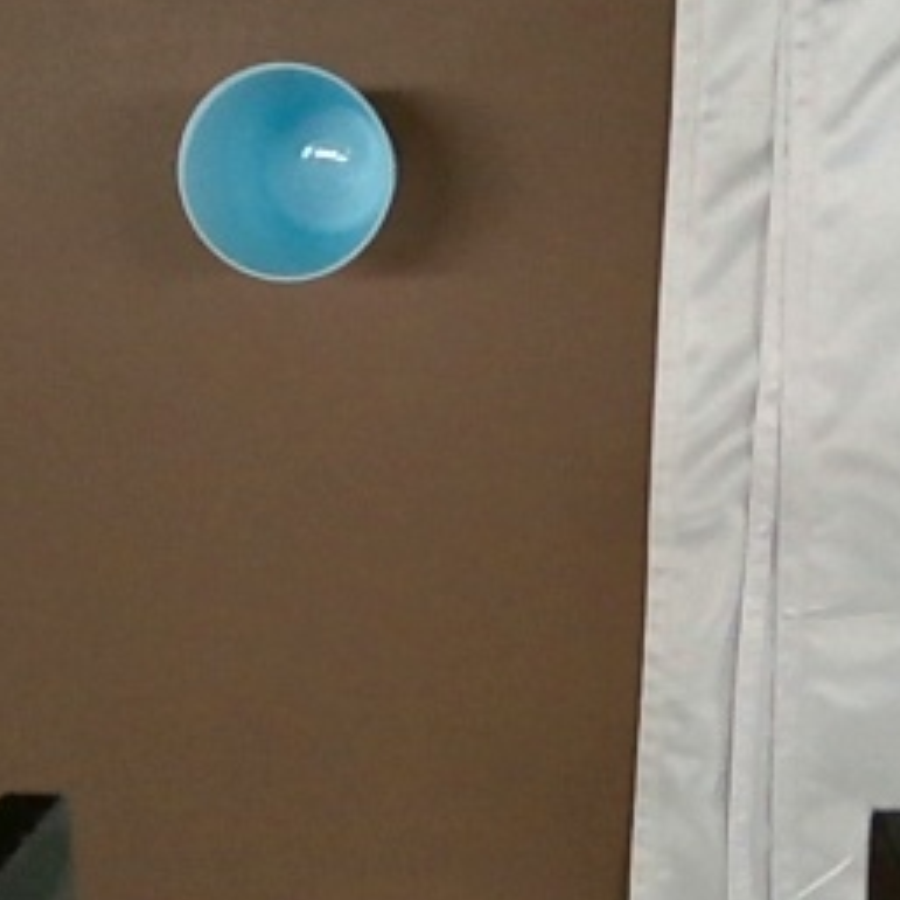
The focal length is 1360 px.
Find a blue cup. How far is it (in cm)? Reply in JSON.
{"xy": [288, 169], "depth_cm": 55.6}
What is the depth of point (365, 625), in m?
0.58
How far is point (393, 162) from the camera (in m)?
0.51
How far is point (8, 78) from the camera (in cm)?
55.4
